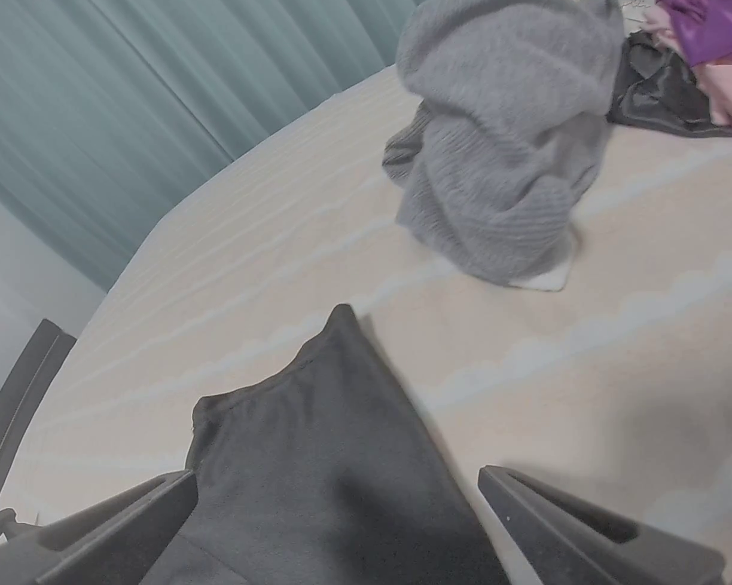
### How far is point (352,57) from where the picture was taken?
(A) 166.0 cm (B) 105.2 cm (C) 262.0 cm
(B) 105.2 cm

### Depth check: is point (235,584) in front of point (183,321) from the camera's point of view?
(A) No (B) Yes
(B) Yes

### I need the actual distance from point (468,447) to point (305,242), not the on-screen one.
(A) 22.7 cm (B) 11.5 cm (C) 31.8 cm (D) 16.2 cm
(A) 22.7 cm

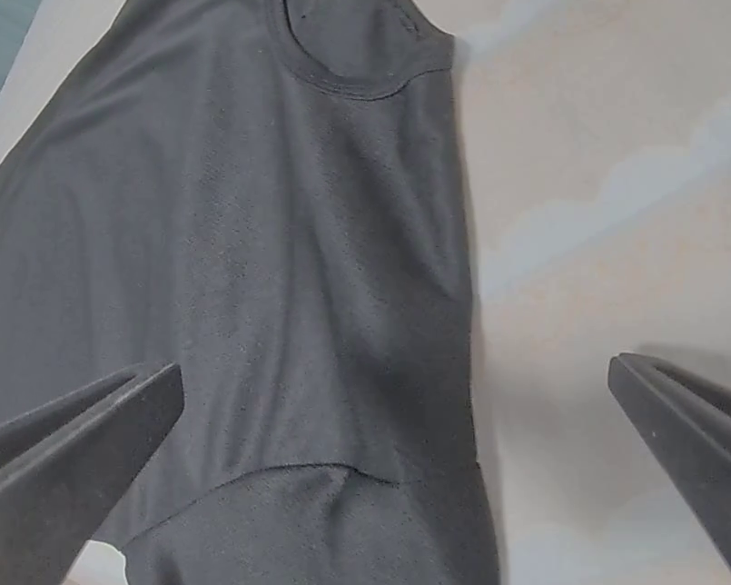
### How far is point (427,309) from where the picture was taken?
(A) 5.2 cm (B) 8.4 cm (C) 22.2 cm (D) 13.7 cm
(D) 13.7 cm

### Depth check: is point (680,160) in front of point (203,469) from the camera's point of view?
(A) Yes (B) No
(A) Yes

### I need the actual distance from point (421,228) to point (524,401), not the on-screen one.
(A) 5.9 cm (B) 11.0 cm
(A) 5.9 cm

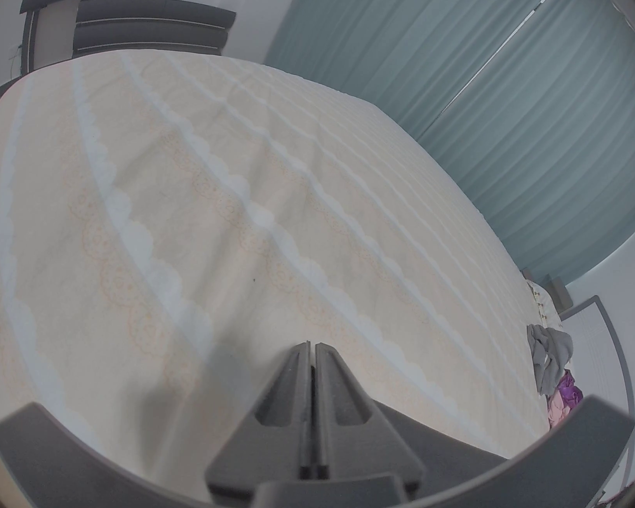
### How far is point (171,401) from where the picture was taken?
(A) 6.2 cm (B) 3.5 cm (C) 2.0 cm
(A) 6.2 cm

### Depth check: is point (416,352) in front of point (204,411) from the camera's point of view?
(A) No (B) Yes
(A) No

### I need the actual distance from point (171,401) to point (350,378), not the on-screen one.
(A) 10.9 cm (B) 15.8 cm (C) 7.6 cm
(C) 7.6 cm

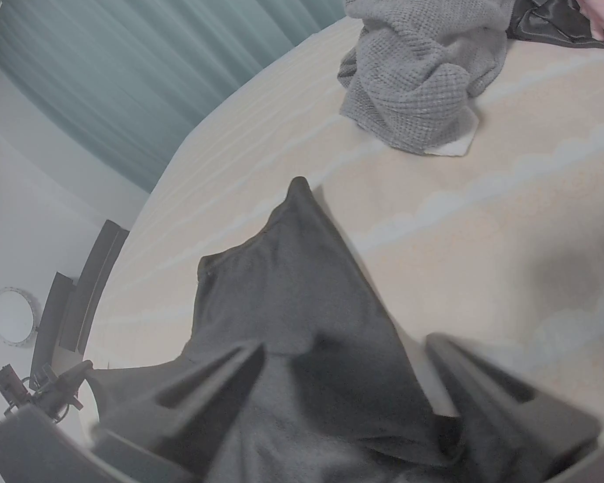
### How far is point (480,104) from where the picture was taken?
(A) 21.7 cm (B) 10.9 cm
(B) 10.9 cm

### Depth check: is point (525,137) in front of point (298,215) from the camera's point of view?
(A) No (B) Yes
(B) Yes

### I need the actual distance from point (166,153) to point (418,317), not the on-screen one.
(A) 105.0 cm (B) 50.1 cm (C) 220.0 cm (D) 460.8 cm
(C) 220.0 cm

